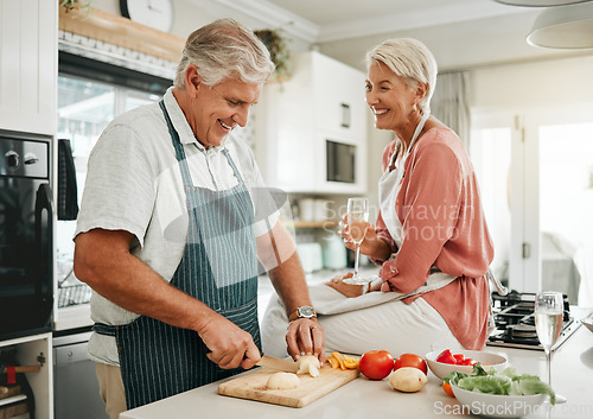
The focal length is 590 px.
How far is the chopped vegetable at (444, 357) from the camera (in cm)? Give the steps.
Edges: (436, 360), (456, 360)
Real span: about 4.4 cm
Apparent span = 456 - 436 = 20 px
Depth = focal length * real span / apparent span = 590 * 4.4 / 20 = 129.8 cm
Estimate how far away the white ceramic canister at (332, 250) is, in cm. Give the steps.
Edges: (334, 235), (334, 270)
Real span: about 28.7 cm
Apparent span = 270 - 235 = 35 px
Depth = focal length * real span / apparent span = 590 * 28.7 / 35 = 483.8 cm
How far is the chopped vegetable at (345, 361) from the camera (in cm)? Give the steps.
Edges: (326, 358), (359, 365)
Real span: about 7.7 cm
Apparent span = sqrt((359 - 326)^2 + (365 - 358)^2) = 34 px
Depth = focal length * real span / apparent span = 590 * 7.7 / 34 = 133.6 cm
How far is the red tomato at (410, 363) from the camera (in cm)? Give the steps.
Edges: (393, 364), (427, 368)
Real span: about 7.6 cm
Apparent span = sqrt((427 - 393)^2 + (368 - 364)^2) = 34 px
Depth = focal length * real span / apparent span = 590 * 7.6 / 34 = 131.9 cm
